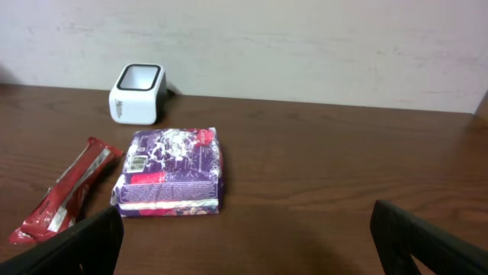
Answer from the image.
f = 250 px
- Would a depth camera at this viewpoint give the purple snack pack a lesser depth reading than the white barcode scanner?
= yes
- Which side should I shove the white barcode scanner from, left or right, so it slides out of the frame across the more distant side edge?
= left
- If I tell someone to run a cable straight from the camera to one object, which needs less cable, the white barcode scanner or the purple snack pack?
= the purple snack pack
